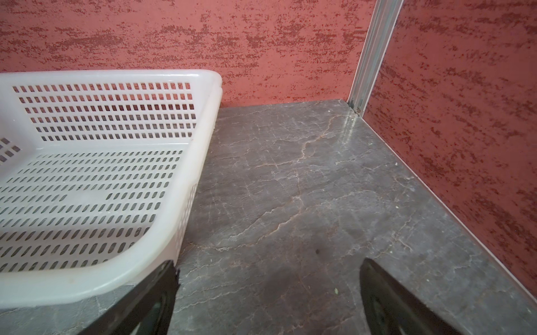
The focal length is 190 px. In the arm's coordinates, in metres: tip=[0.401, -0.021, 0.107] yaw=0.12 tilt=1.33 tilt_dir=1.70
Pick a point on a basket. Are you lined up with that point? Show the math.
Basket: at (105, 136)
Spot straight below the gripper: (268, 322)
Error right in the picture ≈ -0.259 m
Error up in the picture ≈ 0.214 m
Picture right, in the arm's axes = (cos(yaw), sin(yaw)) = (cos(0.12), sin(0.12)) = (0.993, 0.120)
Picture up, in the arm's axes = (-sin(yaw), cos(yaw)) = (-0.120, 0.993)
Move = error right · picture right + error up · picture up = -0.259 · (0.993, 0.120) + 0.214 · (-0.120, 0.993) = (-0.283, 0.181) m
New position = tip + move = (0.401, -0.021) + (-0.283, 0.181) = (0.118, 0.160) m
Length of the move = √((-0.283)² + 0.181²) = 0.336 m
Lined up (within 0.02 m)? 0.336 ≥ 0.02, so no
